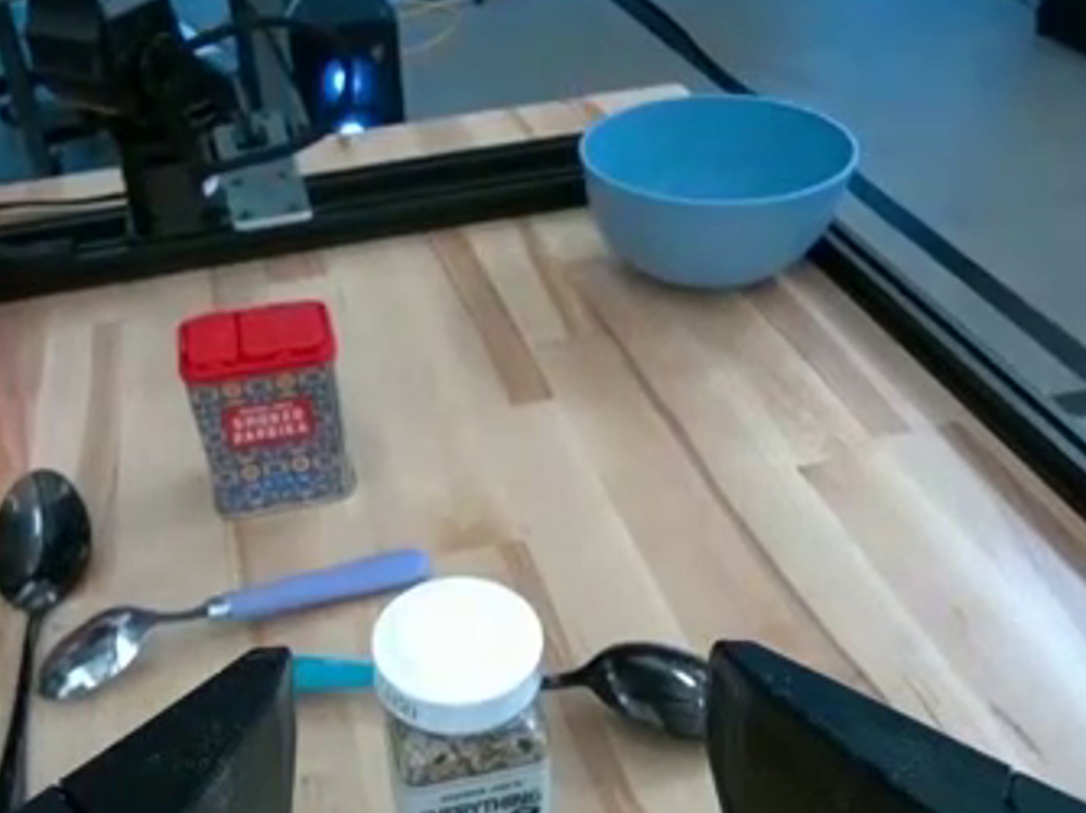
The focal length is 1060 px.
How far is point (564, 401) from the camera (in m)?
0.54
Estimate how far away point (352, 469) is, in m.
0.51
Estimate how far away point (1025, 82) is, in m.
3.02
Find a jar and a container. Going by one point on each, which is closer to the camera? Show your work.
Jar: at (463, 632), depth: about 27.9 cm
Container: at (251, 352), depth: about 44.1 cm
Comparison: 27.9 < 44.1
Answer: jar
